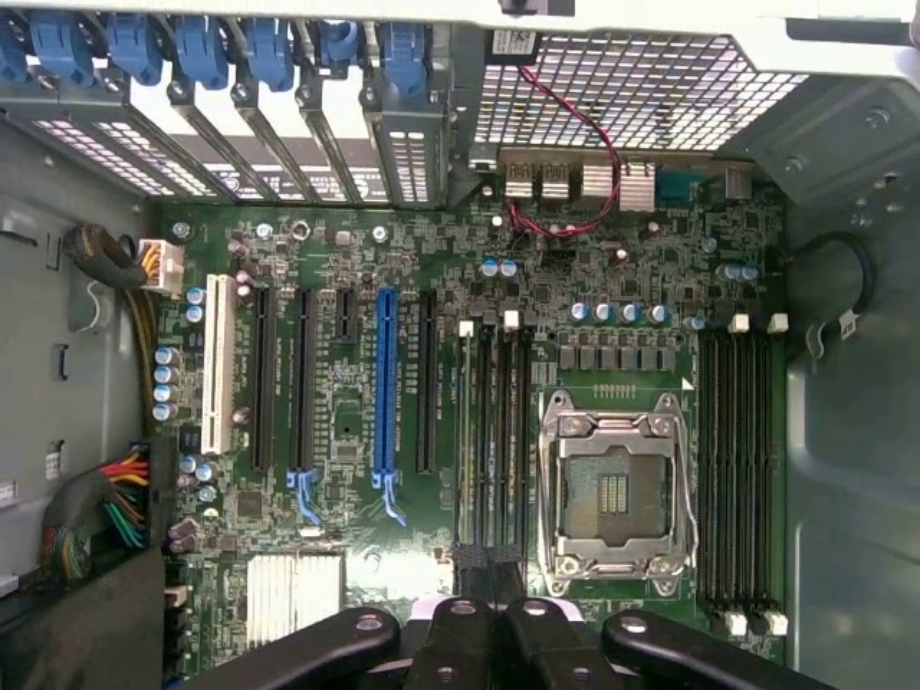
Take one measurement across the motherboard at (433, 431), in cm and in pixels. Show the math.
Real size ~ 30.9 cm
Edges: (178, 438), (781, 422)
Size in the image = sqrt((781 - 178)**2 + (438 - 422)**2) = 603 px
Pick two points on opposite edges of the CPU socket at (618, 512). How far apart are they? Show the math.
Real size ~ 8.3 cm
Edges: (618, 411), (618, 577)
Size in the image = 577 - 411 = 166 px
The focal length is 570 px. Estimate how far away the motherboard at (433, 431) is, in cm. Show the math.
Distance from the camera = focal length * real size / size in the image = 570 * 30.9 / 603 = 29.2 cm
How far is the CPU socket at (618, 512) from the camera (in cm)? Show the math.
Distance from the camera = focal length * real size / size in the image = 570 * 8.3 / 166 = 28.5 cm
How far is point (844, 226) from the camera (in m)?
0.254
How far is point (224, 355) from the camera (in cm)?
27.6
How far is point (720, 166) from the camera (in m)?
0.272
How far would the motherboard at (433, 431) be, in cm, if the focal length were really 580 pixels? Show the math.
Distance from the camera = focal length * real size / size in the image = 580 * 30.9 / 603 = 29.7 cm
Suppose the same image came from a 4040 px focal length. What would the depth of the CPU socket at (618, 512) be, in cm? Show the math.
Distance from the camera = focal length * real size / size in the image = 4040 * 8.3 / 166 = 202.0 cm
